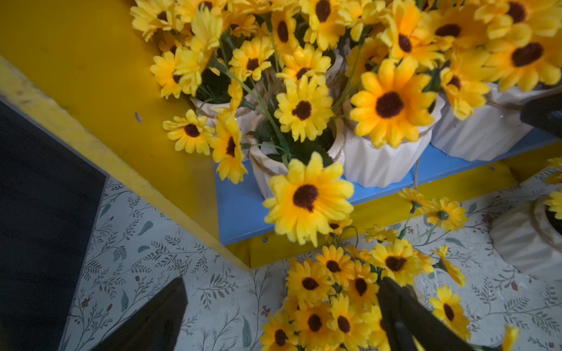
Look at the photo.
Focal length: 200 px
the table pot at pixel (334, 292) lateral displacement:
40 millimeters to the right
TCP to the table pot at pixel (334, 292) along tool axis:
32 millimeters
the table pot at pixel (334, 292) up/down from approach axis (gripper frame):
51 millimeters down
